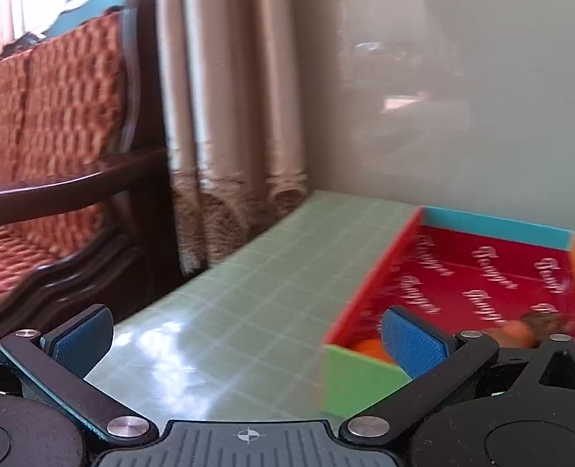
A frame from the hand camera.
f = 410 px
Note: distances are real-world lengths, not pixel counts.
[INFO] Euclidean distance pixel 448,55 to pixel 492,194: 205 mm
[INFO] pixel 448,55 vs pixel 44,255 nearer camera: pixel 448,55
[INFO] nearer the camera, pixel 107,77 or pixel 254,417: pixel 254,417
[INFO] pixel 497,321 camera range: 308 mm
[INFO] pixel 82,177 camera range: 541 mm
